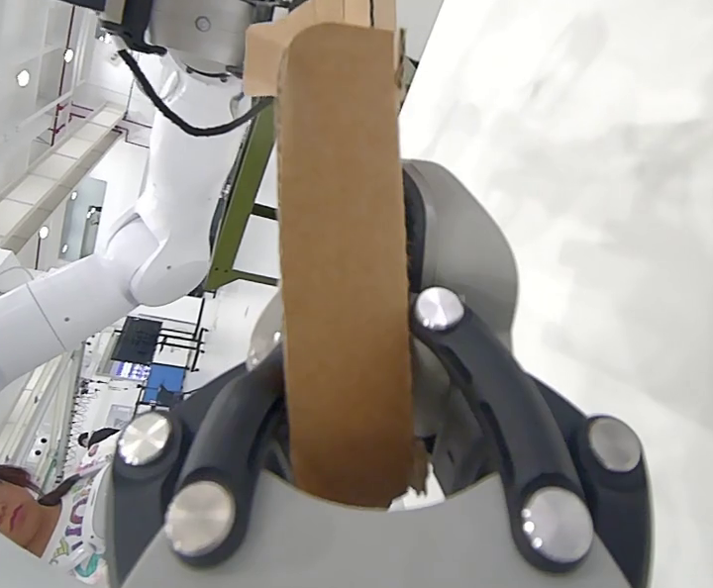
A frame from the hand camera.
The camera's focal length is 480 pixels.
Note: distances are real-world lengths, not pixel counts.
straight-line distance pixel (678, 281) to pixel (261, 496) = 250 mm
viewer distance to pixel (611, 532) = 67 mm
shallower of pixel (261, 496) and pixel (35, 76) = pixel (261, 496)
pixel (678, 281) depth value = 237 mm
pixel (97, 78) compared to pixel (496, 381), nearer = pixel (496, 381)
pixel (17, 124) depth estimate = 5558 mm
